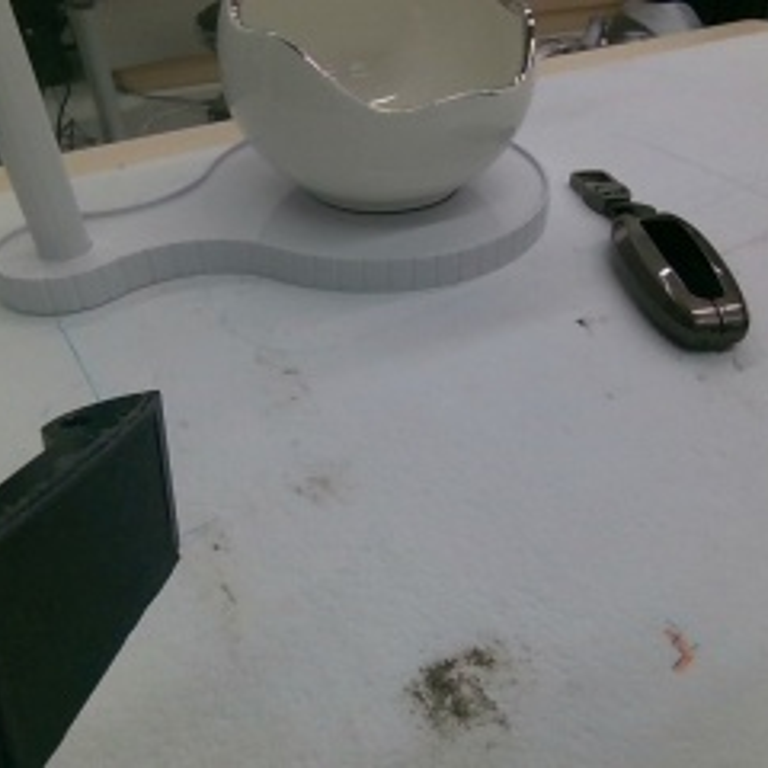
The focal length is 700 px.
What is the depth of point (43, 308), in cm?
27.1
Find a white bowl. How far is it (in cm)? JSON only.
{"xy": [379, 88], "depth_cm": 35.6}
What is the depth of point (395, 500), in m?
0.204
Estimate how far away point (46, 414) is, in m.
0.228
